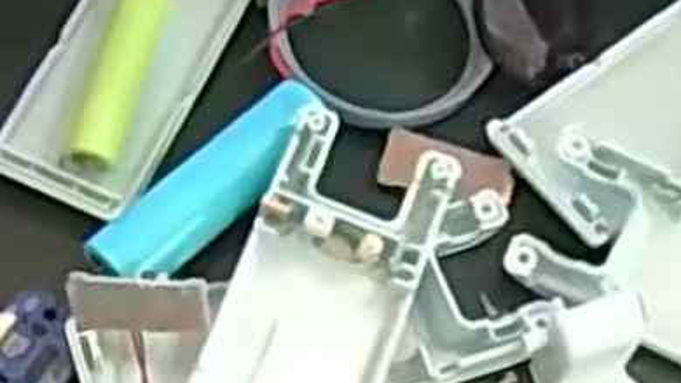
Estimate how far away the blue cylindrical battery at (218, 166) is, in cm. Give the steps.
Edge pixels: (109, 274), (321, 100)
Real size ≈ 6.4 cm
Size in pixels = √((321 − 109)² + (274 − 100)²) = 274 px
Focal length ≈ 1340 px
Distance from the camera = focal length × real size / size in pixels = 1340 × 6.4 / 274 = 31.3 cm
